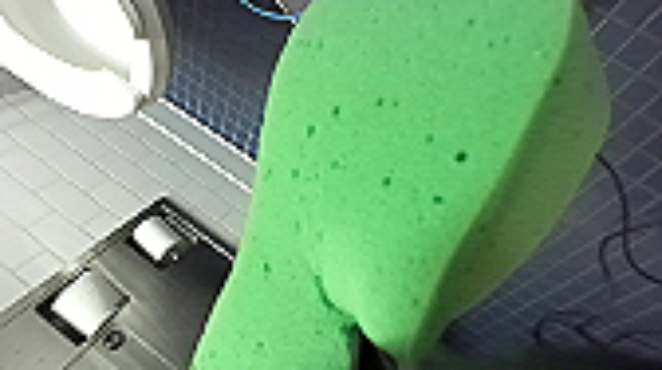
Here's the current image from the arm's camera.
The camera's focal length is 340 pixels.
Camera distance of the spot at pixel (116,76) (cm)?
I'd estimate 60.5 centimeters.
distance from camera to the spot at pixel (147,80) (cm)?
About 58.1 centimeters.
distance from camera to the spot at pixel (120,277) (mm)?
It's about 811 millimeters away.
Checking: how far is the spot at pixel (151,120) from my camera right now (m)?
That's 1.145 meters.
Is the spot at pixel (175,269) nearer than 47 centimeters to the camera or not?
no
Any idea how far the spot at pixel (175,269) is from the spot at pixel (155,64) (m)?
Roughly 0.507 meters.
